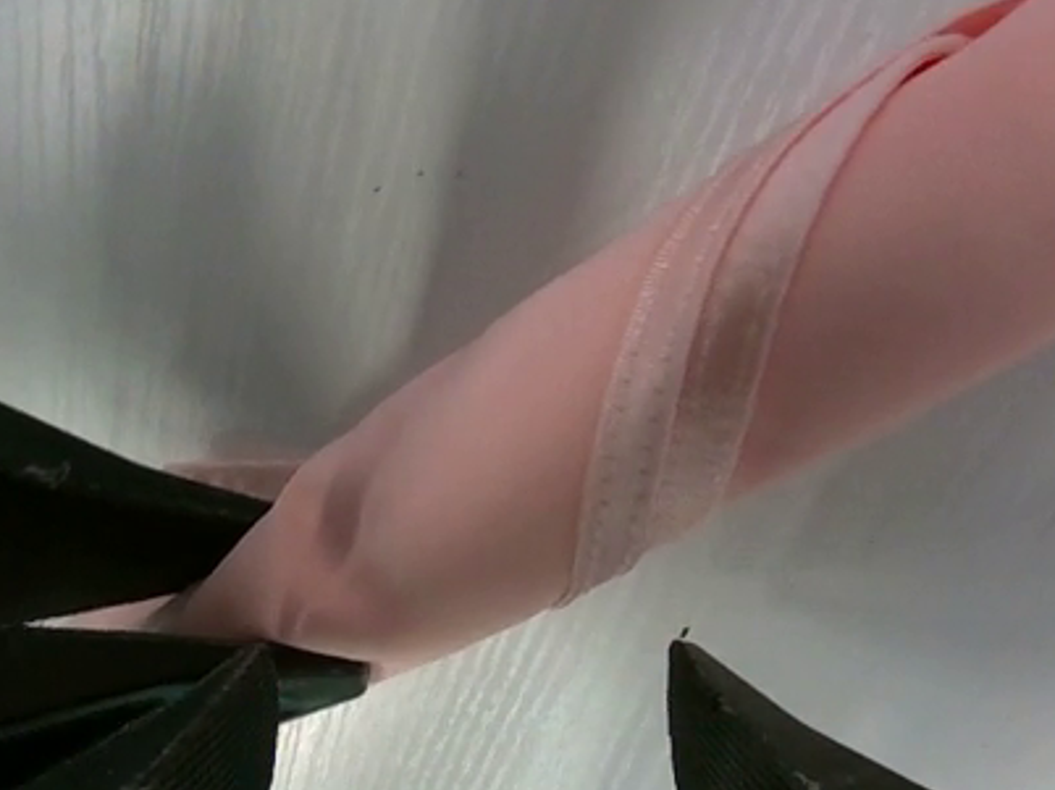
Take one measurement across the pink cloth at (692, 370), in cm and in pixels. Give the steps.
Actual size: about 3.5 cm
Endpoints: (623, 239), (754, 487)
Size in the image = sqrt((754 - 623)^2 + (487 - 239)^2) = 280 px
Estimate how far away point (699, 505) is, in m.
0.13
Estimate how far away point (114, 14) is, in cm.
15.8
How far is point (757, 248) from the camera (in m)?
0.11
